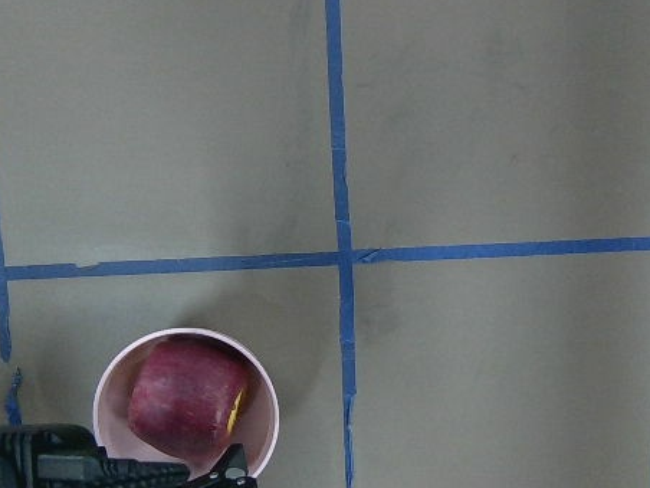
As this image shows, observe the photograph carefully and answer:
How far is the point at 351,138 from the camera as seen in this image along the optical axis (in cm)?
46.6

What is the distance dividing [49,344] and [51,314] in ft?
0.07

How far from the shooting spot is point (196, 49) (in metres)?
0.46

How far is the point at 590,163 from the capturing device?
1.531 feet

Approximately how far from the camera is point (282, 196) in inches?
18.49

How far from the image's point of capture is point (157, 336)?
43.1cm

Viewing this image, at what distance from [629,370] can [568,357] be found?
4.7cm

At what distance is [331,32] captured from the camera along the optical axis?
0.46m

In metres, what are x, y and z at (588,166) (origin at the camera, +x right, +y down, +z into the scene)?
(0.186, -0.055, 0.467)

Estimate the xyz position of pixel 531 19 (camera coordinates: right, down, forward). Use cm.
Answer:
(14.1, -15.3, 45.9)

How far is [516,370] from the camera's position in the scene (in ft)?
1.56

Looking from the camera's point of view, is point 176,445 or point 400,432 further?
point 400,432

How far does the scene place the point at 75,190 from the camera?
470mm

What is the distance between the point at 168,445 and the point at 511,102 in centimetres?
32.2

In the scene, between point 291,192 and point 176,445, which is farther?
point 291,192

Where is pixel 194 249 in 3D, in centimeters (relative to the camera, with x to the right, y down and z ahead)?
(-9.1, 0.4, 47.3)

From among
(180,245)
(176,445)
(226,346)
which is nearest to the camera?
(176,445)

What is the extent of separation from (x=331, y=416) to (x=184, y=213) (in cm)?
17.9

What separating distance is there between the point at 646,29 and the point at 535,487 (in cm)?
33.7

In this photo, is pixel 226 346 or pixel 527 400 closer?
pixel 226 346

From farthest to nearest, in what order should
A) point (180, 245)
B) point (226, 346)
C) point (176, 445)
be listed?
point (180, 245)
point (226, 346)
point (176, 445)

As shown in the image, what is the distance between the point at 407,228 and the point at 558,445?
0.20m

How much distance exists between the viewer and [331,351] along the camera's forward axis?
18.80 inches
